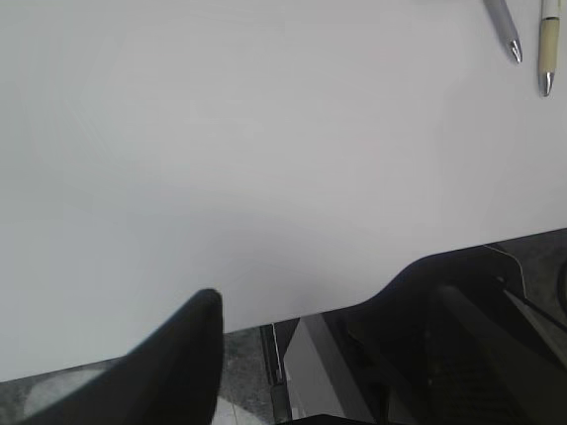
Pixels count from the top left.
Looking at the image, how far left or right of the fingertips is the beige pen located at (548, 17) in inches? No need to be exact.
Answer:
Right by 6in.
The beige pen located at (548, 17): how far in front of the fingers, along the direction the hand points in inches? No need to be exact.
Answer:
11in.
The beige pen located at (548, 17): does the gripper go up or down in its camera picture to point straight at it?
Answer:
Up.
